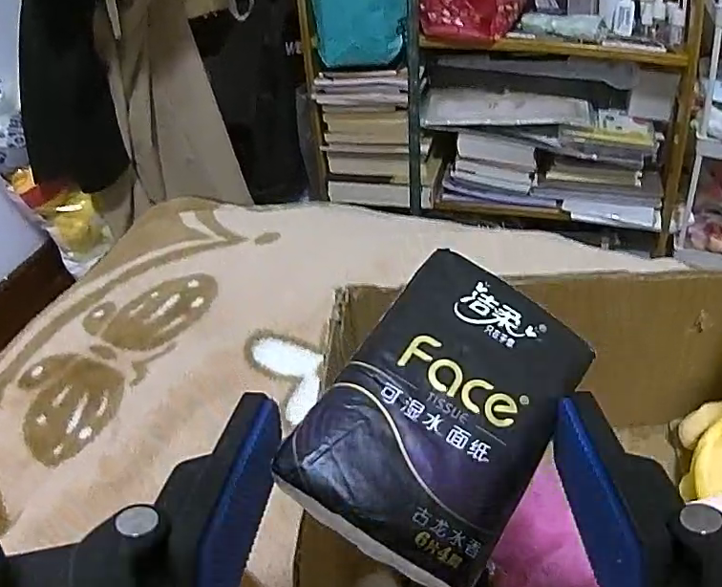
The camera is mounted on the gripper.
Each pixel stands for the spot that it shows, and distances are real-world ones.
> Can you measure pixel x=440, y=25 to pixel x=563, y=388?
91.5 cm.
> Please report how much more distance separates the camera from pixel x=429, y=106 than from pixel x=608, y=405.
75.0 cm.
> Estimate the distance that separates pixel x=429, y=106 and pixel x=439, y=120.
3.7 cm.
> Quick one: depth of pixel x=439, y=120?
102.3 cm.
